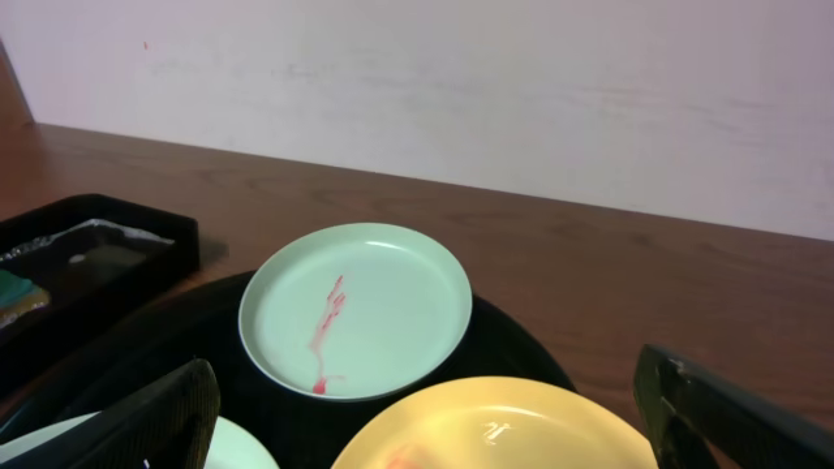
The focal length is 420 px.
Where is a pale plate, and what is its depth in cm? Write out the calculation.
Location: (378, 321)
Endpoints: (240, 334), (469, 288)
Apparent size = √((469 - 240)² + (334 - 288)²) = 234 px
True size ≈ 17.9 cm
Distance = focal length × true size / apparent size = 420 × 17.9 / 234 = 32.1 cm
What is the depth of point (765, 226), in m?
0.544
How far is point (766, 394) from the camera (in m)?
0.312
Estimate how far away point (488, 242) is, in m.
0.484
